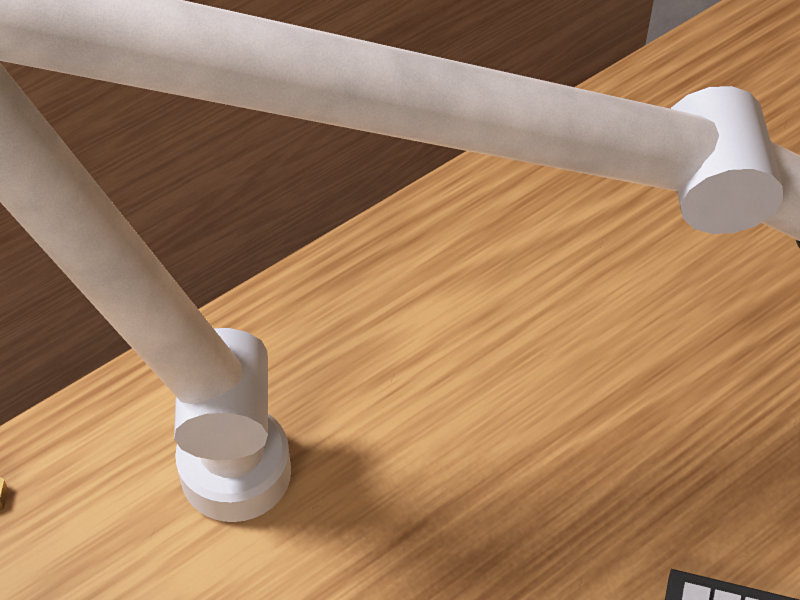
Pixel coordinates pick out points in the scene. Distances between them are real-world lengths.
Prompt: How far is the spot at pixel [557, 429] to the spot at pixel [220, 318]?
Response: Roughly 254 mm in a straight line.

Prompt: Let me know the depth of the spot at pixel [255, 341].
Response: Estimated at 905 mm.

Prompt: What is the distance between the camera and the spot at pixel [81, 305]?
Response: It's about 1482 mm away.

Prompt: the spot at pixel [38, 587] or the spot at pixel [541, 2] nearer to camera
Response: That's the spot at pixel [38, 587].

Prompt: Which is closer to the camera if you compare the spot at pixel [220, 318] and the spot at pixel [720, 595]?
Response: Looks like the spot at pixel [720, 595].

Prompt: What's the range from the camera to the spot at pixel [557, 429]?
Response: It's about 1006 mm away.

